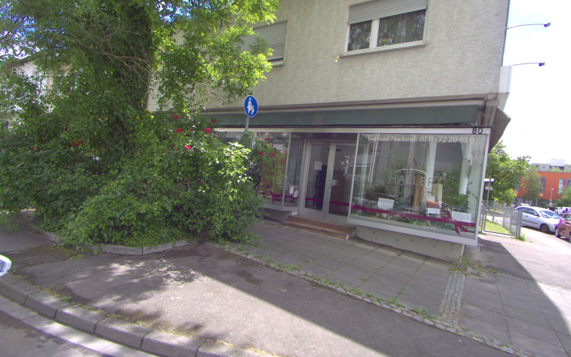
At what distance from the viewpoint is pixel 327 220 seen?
8.71 m

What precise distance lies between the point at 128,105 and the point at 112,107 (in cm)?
47

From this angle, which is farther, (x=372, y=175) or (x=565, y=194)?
(x=565, y=194)

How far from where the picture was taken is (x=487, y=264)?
6.88 m

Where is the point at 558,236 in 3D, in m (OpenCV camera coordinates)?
(15.55, 2.76, 16.80)

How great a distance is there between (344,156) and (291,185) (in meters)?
5.10

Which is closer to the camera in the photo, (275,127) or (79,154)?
(79,154)

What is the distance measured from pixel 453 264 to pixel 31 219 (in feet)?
29.7

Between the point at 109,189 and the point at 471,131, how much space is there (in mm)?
6854

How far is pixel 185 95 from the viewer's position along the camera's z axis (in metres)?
6.21

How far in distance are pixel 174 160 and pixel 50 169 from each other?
224 cm

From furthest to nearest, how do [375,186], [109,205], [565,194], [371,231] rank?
[565,194], [375,186], [371,231], [109,205]

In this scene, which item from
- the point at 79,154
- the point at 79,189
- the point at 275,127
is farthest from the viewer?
the point at 275,127

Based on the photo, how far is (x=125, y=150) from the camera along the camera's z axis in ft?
19.4

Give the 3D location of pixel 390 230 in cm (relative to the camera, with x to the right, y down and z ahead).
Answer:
(238, 96, 676)

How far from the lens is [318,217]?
8.88 metres

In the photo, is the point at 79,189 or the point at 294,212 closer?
the point at 79,189

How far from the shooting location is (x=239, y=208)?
5625 mm

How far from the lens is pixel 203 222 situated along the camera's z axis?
5.27 metres

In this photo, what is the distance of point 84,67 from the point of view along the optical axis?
4785mm

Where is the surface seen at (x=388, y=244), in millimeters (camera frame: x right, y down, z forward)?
(2553, 1385, 7350)

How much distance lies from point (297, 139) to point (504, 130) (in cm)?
534

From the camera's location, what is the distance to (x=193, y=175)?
5.40 m
